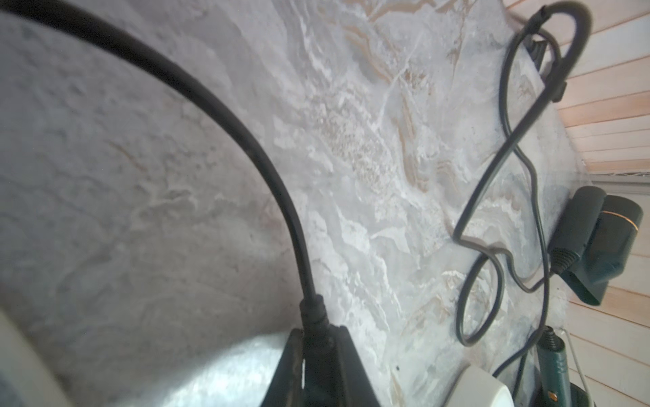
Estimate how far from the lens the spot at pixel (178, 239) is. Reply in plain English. I'd estimate 7.4 centimeters.
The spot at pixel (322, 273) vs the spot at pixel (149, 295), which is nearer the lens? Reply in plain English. The spot at pixel (149, 295), it seems.
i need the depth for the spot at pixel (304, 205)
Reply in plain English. The depth is 9.9 centimeters.
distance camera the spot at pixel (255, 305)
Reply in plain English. It's roughly 9.2 centimeters from the lens.
